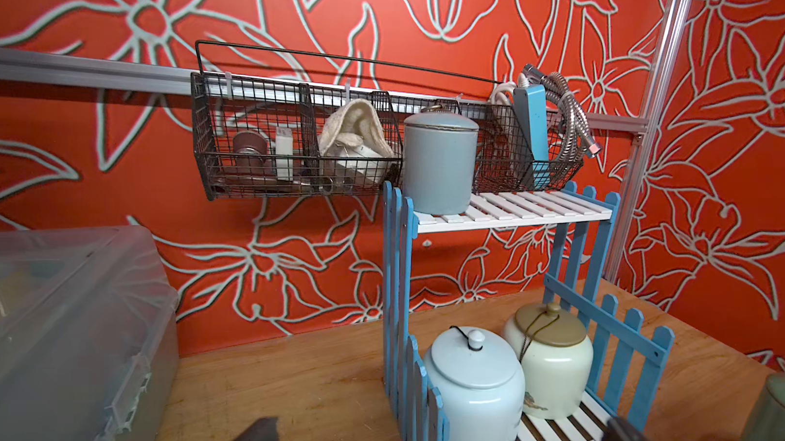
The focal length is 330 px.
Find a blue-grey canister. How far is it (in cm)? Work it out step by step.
Location: (438, 133)
Edges: (404, 161), (473, 164)
Size in the image = √((473 − 404)² + (164 − 161)²) = 69 px
Physical size ≈ 7.1 cm
Distance = focal length × physical size / size in the image = 330 × 7.1 / 69 = 34.0 cm
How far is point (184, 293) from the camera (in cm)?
51.5
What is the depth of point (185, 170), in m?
0.46
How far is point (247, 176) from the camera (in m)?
0.38
